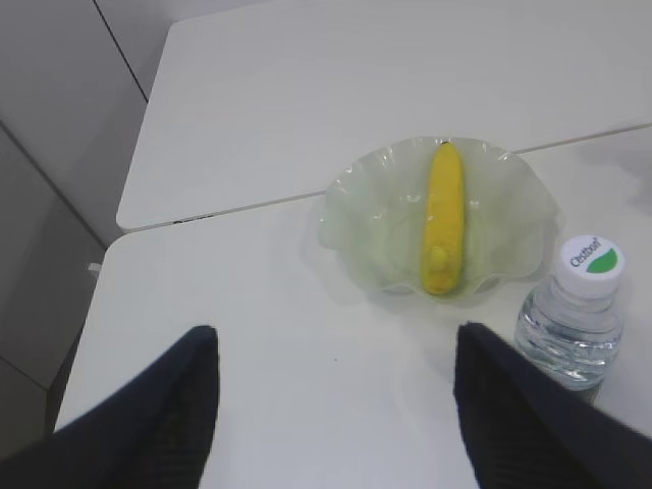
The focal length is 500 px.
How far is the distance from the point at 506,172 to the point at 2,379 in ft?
3.911

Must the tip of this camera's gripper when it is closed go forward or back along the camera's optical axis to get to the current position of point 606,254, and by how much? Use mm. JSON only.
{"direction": "forward", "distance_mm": 141}

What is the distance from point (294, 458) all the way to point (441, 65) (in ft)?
1.882

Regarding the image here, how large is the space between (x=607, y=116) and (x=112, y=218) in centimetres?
124.4

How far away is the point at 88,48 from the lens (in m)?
1.042

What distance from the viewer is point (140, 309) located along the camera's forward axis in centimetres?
52.9

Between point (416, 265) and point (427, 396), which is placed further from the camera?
point (416, 265)

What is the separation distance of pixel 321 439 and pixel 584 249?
0.249 metres

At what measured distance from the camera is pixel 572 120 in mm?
600

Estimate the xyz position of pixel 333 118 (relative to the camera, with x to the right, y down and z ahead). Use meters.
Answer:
(0.010, -0.153, 0.699)

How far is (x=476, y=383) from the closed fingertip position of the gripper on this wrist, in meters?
0.033

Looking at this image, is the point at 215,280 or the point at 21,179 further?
the point at 21,179

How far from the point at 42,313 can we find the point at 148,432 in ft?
4.555

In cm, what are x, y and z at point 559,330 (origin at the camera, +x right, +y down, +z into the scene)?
(13.3, 5.8, 28.7)

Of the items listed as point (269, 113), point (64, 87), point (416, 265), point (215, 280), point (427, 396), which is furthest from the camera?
point (64, 87)

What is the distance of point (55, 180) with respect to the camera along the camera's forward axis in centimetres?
128.7

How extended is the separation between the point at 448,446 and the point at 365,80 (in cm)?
53.4

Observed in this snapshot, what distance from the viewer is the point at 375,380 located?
425mm

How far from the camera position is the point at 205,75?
2.797ft

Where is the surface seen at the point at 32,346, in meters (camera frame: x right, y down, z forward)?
(-0.720, 0.290, 1.237)

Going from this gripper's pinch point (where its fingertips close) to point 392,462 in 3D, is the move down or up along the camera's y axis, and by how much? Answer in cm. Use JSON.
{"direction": "down", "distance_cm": 13.9}

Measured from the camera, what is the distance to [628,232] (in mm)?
479

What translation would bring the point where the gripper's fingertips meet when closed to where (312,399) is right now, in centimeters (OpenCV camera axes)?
(-1.5, 10.9, 30.3)

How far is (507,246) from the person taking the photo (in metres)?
0.480

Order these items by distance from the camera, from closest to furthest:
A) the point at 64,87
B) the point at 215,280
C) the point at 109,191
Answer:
1. the point at 215,280
2. the point at 64,87
3. the point at 109,191

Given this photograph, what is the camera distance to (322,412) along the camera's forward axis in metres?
0.415

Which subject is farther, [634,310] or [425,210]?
[425,210]
